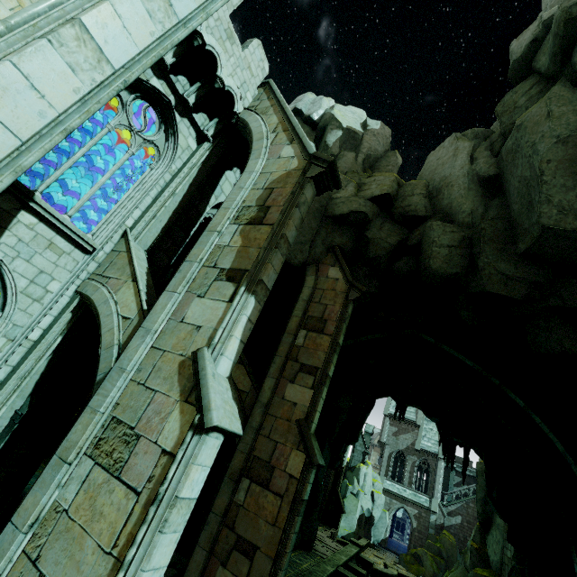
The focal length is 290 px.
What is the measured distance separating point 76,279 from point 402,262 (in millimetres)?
12031

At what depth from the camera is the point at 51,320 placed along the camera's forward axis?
24.8 feet

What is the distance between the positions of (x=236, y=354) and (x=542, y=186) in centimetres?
928

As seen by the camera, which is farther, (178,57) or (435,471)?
(435,471)

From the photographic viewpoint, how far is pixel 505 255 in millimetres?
9484

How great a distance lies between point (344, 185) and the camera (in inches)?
583

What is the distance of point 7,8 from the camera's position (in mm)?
6270

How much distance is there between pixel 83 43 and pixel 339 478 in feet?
113

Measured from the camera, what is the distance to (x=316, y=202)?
14.0m

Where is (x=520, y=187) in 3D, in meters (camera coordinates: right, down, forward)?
(7.56, -3.30, 9.40)

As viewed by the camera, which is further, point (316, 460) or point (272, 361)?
point (272, 361)

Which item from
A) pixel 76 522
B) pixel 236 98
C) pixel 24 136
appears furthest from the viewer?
pixel 236 98

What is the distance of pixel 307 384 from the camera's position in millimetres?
10234

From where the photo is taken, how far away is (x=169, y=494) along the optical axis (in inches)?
160

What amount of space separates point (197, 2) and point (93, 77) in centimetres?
205

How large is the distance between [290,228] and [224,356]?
3.23 metres

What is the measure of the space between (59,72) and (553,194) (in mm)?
10519

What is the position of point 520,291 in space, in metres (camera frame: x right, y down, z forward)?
(7.32, 0.10, 9.09)

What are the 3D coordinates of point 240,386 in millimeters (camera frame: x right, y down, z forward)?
(-1865, 3783, 11156)

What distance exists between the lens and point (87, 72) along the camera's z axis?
2832 millimetres

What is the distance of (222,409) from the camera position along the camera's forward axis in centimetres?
461

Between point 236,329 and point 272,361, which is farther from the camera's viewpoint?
point 272,361

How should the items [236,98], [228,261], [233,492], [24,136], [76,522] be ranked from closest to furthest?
[24,136] → [76,522] → [228,261] → [233,492] → [236,98]
